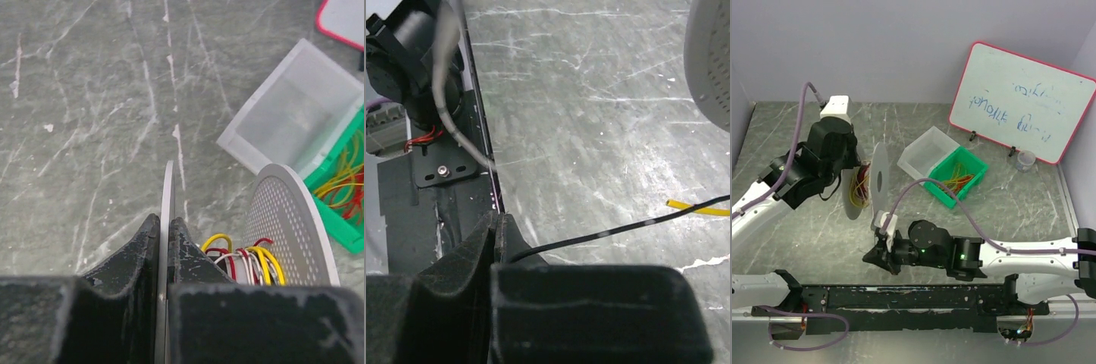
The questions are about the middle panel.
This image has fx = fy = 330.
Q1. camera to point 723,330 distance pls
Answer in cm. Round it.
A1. around 28 cm

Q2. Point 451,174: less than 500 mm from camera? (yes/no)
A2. yes

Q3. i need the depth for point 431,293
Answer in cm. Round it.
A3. around 4 cm

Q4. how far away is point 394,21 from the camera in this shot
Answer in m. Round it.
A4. around 0.24 m

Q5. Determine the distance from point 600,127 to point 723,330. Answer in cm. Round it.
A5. around 21 cm

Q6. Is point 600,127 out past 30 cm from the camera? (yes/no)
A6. yes

